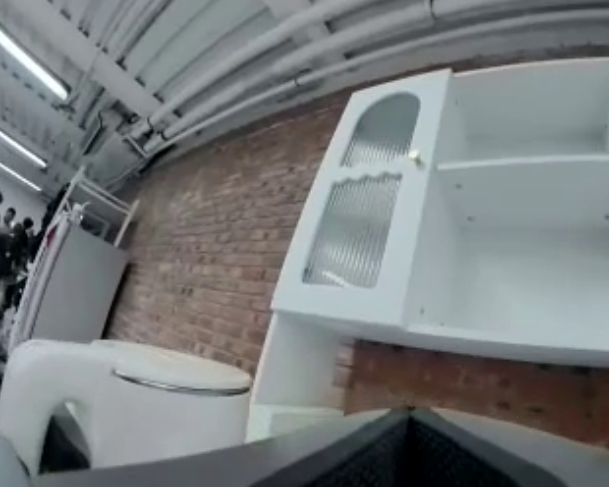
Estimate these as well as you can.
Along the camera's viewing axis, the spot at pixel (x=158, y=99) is 3.1 m out.
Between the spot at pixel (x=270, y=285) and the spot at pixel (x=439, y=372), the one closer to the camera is the spot at pixel (x=439, y=372).
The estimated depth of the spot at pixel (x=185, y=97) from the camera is 2.2 m.
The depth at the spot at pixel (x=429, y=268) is 0.5 m.
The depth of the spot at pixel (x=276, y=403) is 0.6 m.
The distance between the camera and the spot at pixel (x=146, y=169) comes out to 3.8 m.
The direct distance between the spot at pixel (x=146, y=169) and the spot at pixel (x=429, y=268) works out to 4.1 m.
